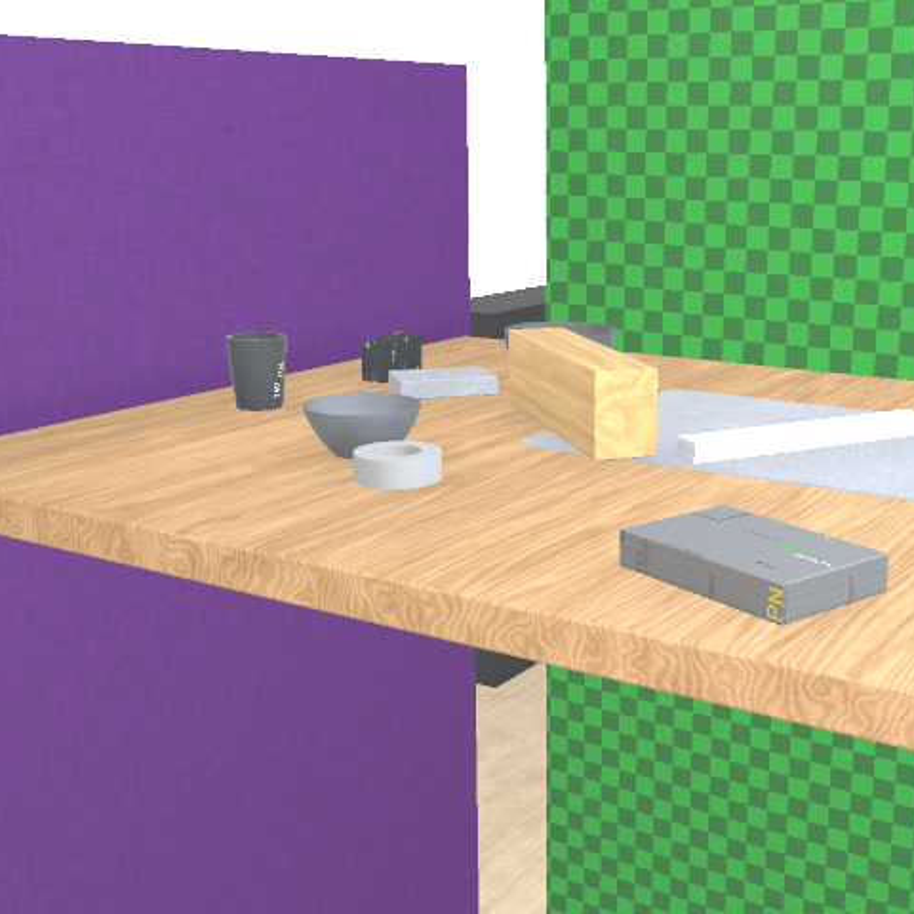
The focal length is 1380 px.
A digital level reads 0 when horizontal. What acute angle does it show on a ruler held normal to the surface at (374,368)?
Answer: 0°.
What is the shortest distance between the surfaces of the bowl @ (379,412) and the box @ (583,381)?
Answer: 10.5 centimetres.
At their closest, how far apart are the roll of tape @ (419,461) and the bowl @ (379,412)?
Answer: 1.4 centimetres.
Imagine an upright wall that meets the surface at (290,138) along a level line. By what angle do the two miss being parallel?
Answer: 0°.
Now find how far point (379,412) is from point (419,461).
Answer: 14.0 centimetres.
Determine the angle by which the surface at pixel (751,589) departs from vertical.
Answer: 0°.
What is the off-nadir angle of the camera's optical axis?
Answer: 76°.
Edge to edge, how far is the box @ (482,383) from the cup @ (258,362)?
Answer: 9.7 centimetres.
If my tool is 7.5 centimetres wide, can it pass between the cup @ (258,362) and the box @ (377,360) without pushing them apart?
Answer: Yes.
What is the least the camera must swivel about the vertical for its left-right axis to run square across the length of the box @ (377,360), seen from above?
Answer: 27°.
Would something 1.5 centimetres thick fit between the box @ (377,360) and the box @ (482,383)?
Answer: Yes.
